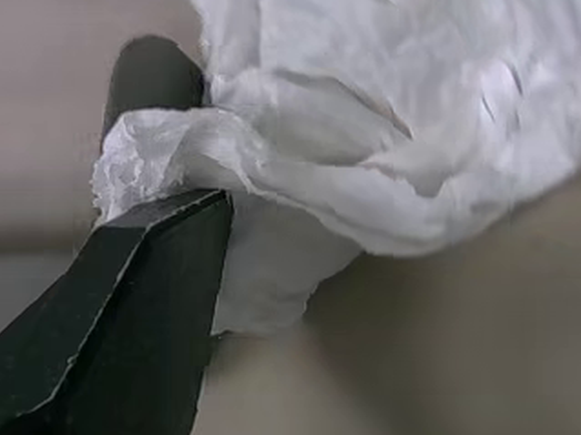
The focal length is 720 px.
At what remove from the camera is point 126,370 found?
0.235 ft

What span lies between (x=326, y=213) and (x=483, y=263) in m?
0.028

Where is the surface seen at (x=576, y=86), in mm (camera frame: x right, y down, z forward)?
(37, -17, 88)

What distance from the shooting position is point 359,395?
0.347ft

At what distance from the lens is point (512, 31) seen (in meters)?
0.092

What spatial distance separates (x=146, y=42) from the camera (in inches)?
4.44

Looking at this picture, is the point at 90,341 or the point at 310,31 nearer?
the point at 90,341

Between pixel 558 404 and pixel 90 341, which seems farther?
pixel 558 404

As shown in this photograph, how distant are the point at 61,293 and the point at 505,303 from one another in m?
0.061

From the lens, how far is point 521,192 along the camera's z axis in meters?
0.090

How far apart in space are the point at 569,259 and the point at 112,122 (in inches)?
2.70

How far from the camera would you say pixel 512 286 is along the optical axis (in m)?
0.103

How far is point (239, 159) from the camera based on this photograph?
94 mm

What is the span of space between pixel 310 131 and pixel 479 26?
27 millimetres

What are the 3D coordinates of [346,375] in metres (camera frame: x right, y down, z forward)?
(0.009, 0.023, 0.107)

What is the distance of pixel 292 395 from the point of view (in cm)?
10.9

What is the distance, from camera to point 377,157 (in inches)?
3.77

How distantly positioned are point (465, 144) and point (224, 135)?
3.1cm

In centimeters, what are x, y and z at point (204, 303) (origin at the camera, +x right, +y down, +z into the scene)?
(-1.0, 1.0, 9.2)

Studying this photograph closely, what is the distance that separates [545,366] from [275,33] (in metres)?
0.061
